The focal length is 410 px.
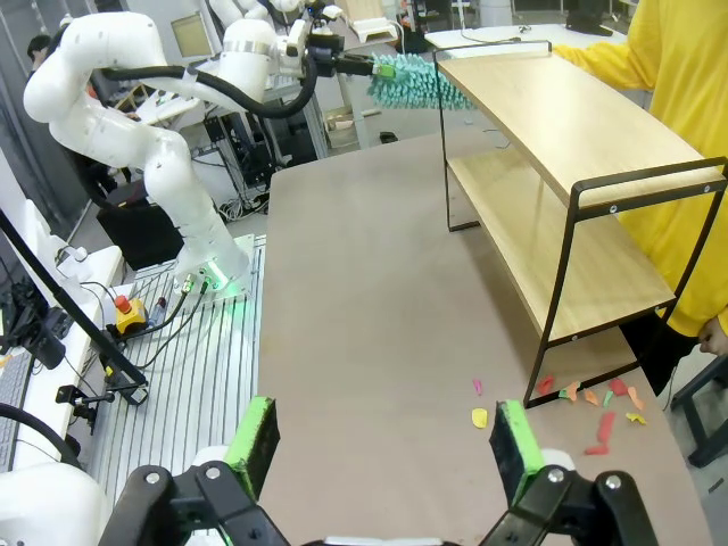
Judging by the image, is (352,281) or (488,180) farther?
(352,281)

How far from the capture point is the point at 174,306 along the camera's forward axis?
3.282 feet

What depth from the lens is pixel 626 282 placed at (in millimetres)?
391

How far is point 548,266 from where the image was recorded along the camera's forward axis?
0.447m

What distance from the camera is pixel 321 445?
576 millimetres

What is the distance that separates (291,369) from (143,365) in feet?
1.472

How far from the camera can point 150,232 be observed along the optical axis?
65.97 inches

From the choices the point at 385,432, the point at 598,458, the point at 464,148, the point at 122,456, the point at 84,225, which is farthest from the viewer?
the point at 84,225

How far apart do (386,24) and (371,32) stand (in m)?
0.111

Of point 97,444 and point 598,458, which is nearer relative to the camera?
point 598,458

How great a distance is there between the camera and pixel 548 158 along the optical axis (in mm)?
309

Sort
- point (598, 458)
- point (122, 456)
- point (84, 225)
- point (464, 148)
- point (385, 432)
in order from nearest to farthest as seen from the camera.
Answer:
point (598, 458) → point (385, 432) → point (122, 456) → point (464, 148) → point (84, 225)

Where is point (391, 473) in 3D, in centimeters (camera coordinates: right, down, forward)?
(4.9, 24.9, 51.2)

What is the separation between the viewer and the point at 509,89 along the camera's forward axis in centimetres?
41.4

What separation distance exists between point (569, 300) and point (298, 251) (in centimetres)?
61.6

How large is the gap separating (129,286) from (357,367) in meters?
0.839

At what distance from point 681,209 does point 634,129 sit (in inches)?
7.24

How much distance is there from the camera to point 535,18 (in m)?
2.779

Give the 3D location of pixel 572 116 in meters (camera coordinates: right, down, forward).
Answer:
(0.211, -0.163, 0.343)

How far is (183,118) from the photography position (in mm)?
2128

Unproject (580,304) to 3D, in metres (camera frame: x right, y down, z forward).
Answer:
(0.241, 0.020, 0.399)

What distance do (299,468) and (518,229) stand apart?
1.472 ft

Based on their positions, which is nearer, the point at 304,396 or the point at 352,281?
the point at 304,396
